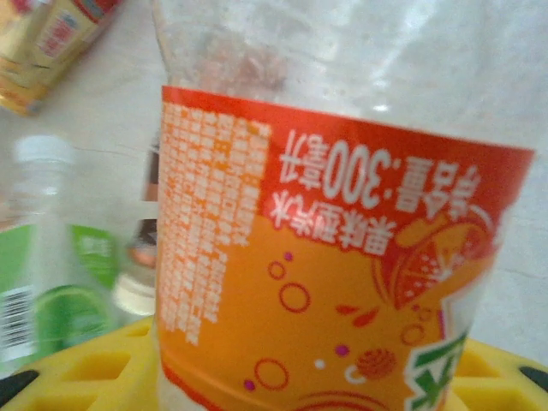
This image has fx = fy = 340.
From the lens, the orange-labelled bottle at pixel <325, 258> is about 4.7 centimeters away.
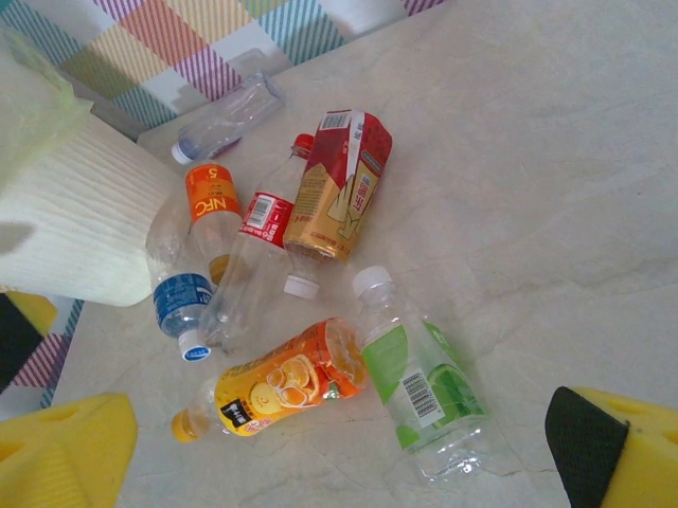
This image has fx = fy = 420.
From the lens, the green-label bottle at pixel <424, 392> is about 26.7 centimeters away.
